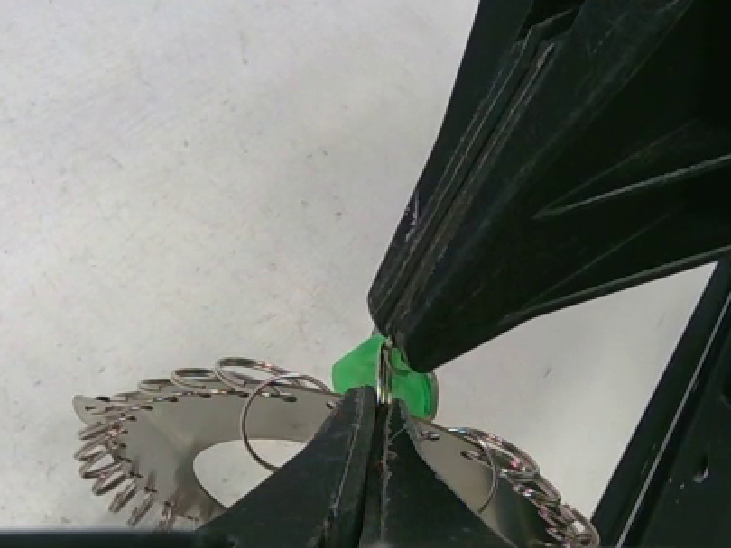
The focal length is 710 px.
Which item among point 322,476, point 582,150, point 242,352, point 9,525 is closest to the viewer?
point 322,476

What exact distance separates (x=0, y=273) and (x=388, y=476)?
24.9 cm

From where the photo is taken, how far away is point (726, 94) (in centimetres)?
12.7

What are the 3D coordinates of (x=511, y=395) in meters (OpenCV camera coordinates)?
(0.073, 0.061, 0.348)

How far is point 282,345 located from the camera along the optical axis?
1.044 ft

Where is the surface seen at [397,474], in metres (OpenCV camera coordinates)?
(0.005, 0.028, 0.096)

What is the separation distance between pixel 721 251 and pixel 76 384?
23.5 cm

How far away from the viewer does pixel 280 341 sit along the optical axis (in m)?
0.319

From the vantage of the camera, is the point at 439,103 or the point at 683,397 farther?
the point at 439,103

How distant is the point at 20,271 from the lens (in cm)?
29.5

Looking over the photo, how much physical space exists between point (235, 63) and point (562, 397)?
0.817 ft

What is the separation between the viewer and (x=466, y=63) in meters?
0.141

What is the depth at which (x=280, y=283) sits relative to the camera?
13.17 inches

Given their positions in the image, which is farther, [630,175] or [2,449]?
[2,449]

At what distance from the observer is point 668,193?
13.7cm

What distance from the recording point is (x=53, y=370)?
0.279 m

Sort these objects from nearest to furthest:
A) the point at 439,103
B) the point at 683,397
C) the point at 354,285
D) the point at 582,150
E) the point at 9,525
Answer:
the point at 582,150, the point at 9,525, the point at 354,285, the point at 683,397, the point at 439,103

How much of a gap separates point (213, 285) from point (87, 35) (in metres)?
0.153

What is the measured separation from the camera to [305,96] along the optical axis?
403 mm

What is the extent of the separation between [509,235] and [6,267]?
23.8 centimetres

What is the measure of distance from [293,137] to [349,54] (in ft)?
0.268

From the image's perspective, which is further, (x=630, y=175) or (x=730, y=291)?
(x=730, y=291)

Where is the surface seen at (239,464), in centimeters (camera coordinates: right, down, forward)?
(-5.1, 7.7, 28.4)
